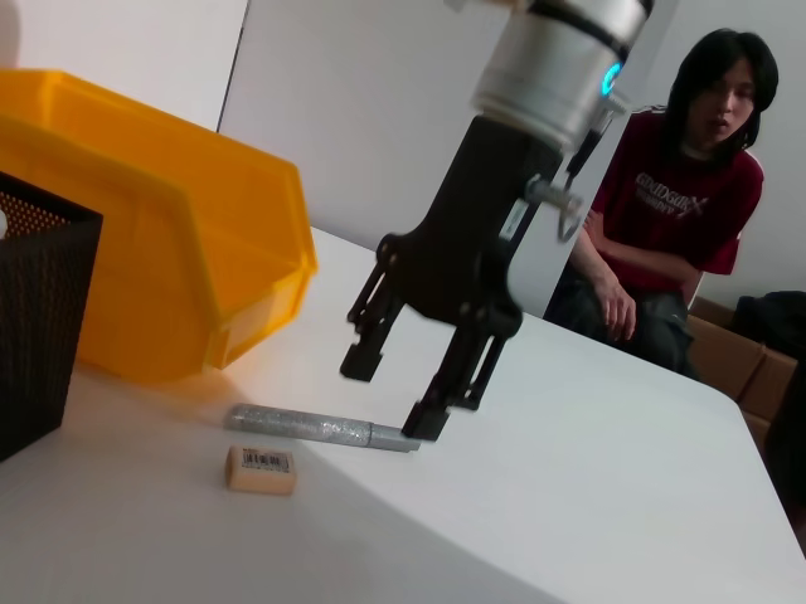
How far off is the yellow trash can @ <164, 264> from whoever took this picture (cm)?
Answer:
The camera is separated from the yellow trash can @ <164, 264> by 39.0 centimetres.
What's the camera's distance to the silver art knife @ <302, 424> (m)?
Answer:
The depth of the silver art knife @ <302, 424> is 0.427 metres.
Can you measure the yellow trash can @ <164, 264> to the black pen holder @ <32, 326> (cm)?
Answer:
The black pen holder @ <32, 326> lies at a distance from the yellow trash can @ <164, 264> of about 8.6 centimetres.
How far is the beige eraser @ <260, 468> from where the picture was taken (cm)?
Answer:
Along the camera's viewing axis, the beige eraser @ <260, 468> is 37.1 centimetres out.
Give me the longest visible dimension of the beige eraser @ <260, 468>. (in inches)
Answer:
The actual length of the beige eraser @ <260, 468> is close to 1.4 inches.
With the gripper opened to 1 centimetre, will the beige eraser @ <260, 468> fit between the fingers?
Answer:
No.
